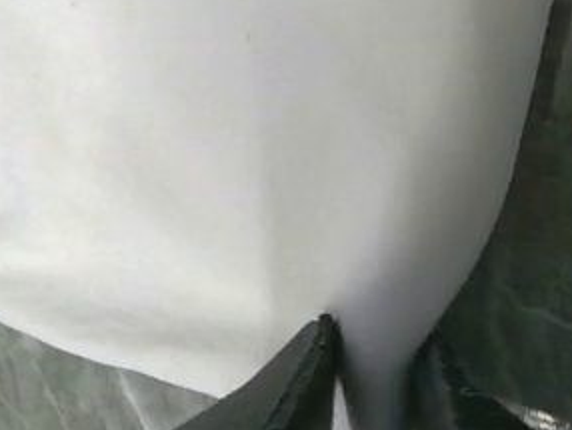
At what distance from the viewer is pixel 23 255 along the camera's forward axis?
202mm

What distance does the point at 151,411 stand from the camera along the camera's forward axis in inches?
7.75

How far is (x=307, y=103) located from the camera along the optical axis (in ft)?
0.49

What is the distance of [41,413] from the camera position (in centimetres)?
22.0

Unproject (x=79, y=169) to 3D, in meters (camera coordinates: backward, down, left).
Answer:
(-0.187, -0.010, 0.046)

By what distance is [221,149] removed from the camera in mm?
165

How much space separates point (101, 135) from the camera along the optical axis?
0.18 m

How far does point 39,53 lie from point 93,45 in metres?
0.02

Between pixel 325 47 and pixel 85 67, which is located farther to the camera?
pixel 85 67

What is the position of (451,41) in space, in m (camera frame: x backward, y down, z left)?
(-0.129, -0.029, -0.028)

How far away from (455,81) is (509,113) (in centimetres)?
1.1

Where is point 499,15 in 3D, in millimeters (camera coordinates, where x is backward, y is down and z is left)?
(-125, -32, -35)

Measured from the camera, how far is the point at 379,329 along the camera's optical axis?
14.9 cm

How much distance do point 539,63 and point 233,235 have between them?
0.241 feet

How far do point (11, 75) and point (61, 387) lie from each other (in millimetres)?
80

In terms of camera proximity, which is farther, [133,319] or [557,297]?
[133,319]

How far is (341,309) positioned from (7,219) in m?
0.09

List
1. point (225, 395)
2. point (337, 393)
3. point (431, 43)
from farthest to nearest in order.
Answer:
point (337, 393) → point (431, 43) → point (225, 395)

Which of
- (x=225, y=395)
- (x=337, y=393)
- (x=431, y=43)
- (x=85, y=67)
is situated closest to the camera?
(x=225, y=395)

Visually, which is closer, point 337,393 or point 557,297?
point 557,297

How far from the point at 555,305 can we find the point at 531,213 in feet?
0.06

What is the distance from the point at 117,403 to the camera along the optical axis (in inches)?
7.98

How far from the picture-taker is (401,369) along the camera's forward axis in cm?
15.1
